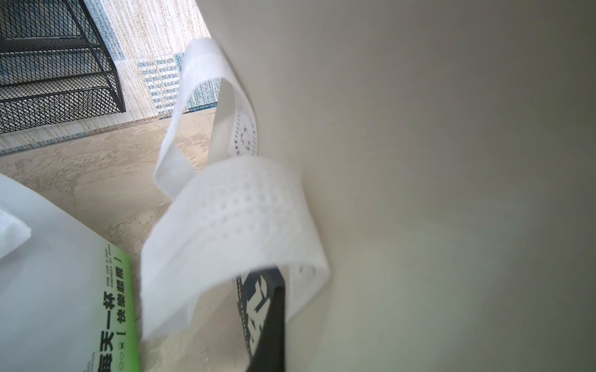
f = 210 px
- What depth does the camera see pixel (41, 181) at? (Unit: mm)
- 333 millimetres.
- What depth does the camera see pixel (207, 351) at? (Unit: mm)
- 214 millimetres.
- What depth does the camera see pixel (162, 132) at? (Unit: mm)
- 428 millimetres.
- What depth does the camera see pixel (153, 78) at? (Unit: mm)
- 429 millimetres.
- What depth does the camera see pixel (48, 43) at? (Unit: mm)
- 324 millimetres.
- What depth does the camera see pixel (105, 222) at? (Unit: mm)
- 295 millimetres.
